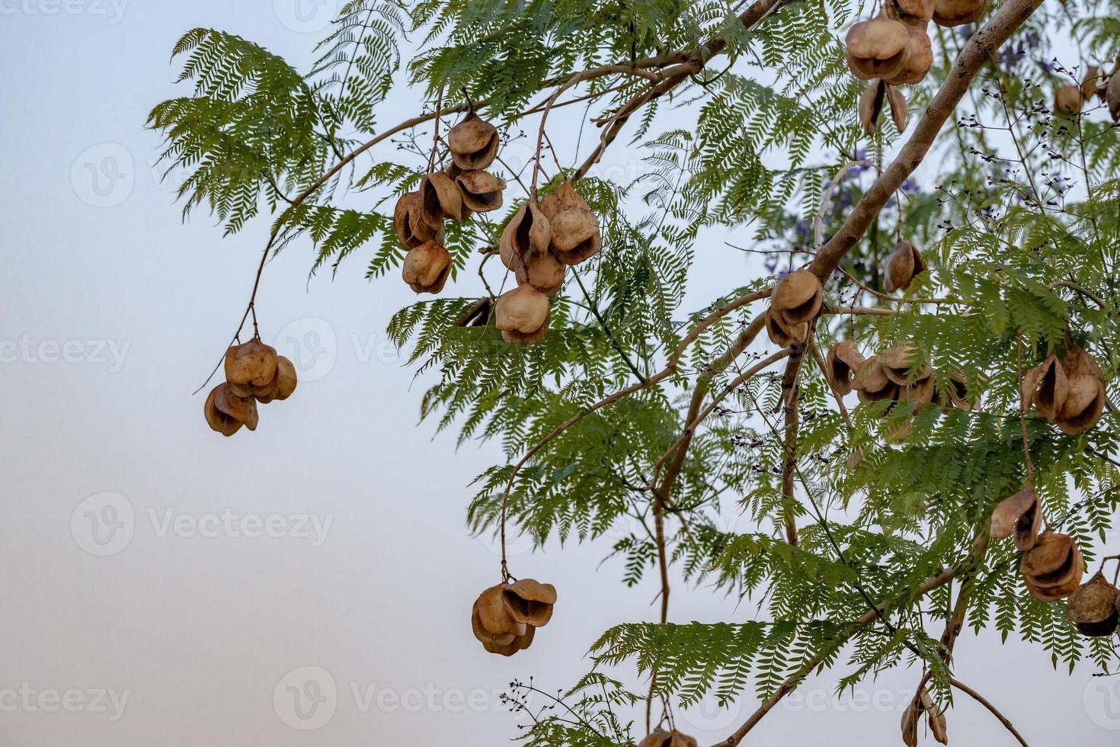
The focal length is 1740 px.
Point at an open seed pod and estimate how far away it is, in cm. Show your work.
Pixel: (1081, 393)
Opposite edges: (1077, 434), (1083, 351)
Apparent size = √((1083 - 1077)² + (434 - 351)²) = 83 px
Actual size ≈ 5.6 cm
Depth = focal length × actual size / apparent size = 1740 × 5.6 / 83 = 117.4 cm
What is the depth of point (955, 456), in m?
1.295
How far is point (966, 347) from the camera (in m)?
1.259
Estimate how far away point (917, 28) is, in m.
1.129
